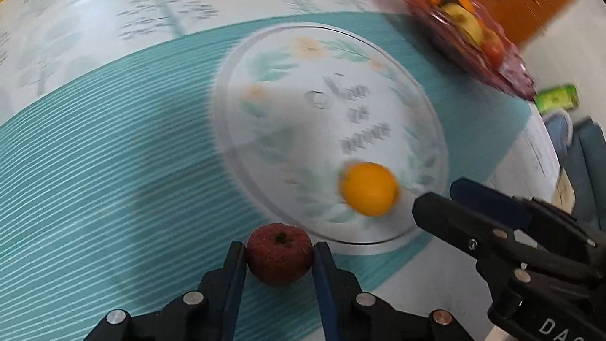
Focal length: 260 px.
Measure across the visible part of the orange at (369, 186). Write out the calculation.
Real span ≈ 3.4 cm
Endpoints: (349, 207), (388, 168)
Span in pixels = √((388 - 349)² + (207 - 168)²) = 55 px
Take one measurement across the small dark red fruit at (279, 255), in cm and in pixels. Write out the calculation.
Real span ≈ 3.1 cm
Endpoints: (278, 223), (280, 286)
Span in pixels = √((280 - 278)² + (286 - 223)²) = 63 px
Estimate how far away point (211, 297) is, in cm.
8.1
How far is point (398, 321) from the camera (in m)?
0.07
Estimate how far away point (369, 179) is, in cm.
14.4
